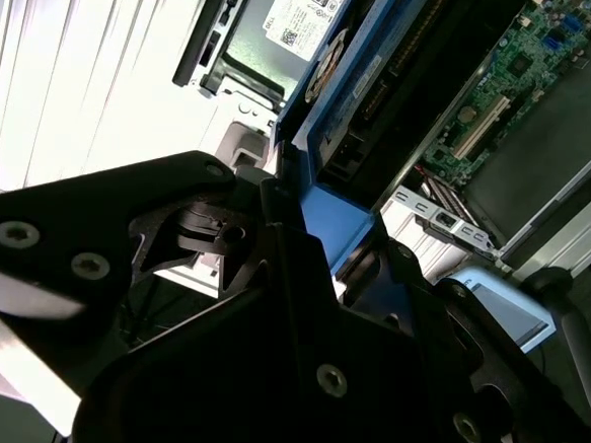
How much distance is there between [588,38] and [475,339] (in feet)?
1.548

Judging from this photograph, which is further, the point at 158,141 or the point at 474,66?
the point at 158,141

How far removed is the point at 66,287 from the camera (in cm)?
6.3

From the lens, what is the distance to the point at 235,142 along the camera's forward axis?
49.6 centimetres

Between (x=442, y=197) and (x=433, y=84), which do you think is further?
(x=442, y=197)

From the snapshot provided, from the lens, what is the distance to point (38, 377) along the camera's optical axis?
6.4cm

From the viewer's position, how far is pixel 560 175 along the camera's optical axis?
0.364m

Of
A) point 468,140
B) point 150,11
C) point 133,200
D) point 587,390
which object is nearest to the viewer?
point 133,200

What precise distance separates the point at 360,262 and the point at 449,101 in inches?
2.32

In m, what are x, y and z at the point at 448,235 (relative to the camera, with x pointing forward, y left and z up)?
(0.392, -0.150, -0.014)

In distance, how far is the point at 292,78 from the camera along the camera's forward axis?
30.9 centimetres

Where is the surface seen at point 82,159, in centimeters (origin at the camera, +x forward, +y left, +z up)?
(51.4, 27.5, 8.0)

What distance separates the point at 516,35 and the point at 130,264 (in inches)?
19.26

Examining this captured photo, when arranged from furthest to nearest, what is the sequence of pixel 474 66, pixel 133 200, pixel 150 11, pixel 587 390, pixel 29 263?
pixel 587 390
pixel 150 11
pixel 474 66
pixel 133 200
pixel 29 263

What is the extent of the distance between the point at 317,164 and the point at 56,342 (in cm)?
9.8

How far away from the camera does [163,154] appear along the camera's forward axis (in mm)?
511

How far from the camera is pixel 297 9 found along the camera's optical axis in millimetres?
283

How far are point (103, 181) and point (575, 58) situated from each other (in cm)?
51.6

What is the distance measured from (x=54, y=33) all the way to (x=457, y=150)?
48.1 cm

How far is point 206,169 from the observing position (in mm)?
106

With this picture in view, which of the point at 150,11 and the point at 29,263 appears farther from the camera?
the point at 150,11

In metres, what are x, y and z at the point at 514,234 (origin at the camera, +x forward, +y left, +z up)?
(0.381, -0.209, -0.012)

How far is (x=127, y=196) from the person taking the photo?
0.279 feet
